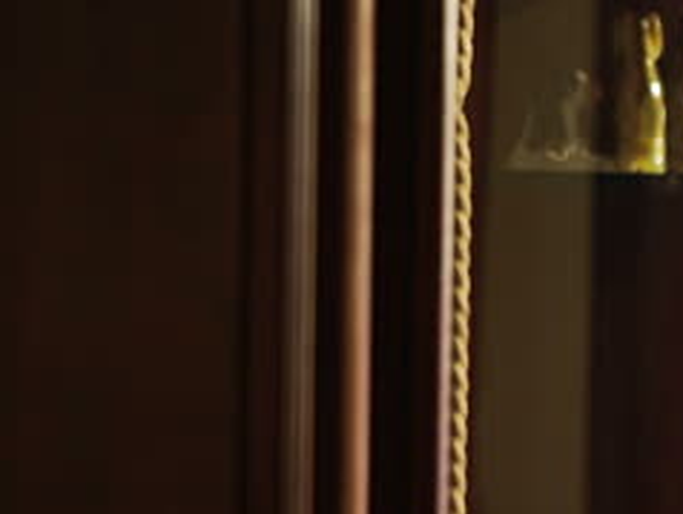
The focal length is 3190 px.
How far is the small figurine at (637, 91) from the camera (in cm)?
189.2
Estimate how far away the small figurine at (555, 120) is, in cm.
185.2
